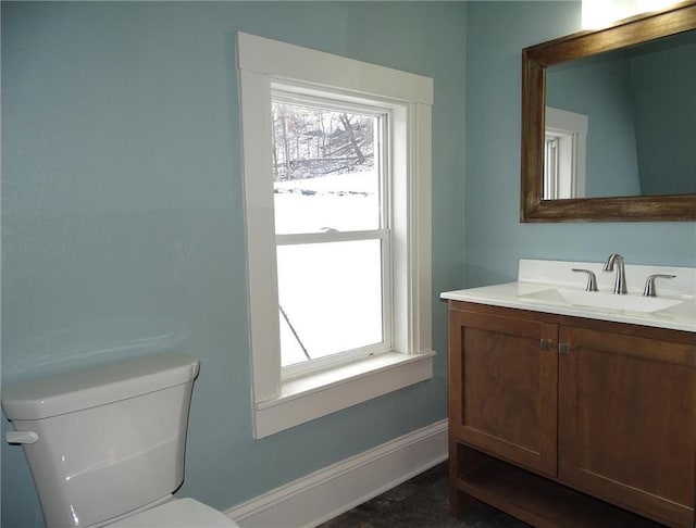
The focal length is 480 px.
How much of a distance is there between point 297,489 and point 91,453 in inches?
34.3

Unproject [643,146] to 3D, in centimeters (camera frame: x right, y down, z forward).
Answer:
(115, -46, 187)

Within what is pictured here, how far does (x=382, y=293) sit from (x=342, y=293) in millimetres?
245

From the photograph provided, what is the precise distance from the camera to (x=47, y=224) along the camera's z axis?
1.33m

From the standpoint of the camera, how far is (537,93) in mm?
2121

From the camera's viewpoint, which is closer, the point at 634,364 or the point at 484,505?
the point at 634,364

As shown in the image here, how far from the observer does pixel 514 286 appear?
212cm

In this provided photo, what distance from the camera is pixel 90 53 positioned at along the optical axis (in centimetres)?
138

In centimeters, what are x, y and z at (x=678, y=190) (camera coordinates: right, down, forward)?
(119, -27, 174)

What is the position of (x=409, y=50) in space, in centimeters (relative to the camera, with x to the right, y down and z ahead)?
(28, -97, 218)

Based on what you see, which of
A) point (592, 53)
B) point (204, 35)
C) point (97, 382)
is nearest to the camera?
point (97, 382)

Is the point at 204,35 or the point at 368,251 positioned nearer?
the point at 204,35

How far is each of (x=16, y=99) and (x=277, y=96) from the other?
86 centimetres

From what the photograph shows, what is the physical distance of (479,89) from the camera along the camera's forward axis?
2.38m

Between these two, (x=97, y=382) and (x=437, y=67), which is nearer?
(x=97, y=382)

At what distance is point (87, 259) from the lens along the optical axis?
141 cm

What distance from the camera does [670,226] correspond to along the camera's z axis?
1.77m

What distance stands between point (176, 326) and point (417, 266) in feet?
3.74

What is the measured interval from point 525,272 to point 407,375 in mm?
730

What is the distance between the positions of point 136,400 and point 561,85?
203cm

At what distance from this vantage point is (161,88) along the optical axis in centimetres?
151

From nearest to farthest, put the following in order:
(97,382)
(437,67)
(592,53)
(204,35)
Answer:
1. (97,382)
2. (204,35)
3. (592,53)
4. (437,67)

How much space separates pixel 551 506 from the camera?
1.77 metres
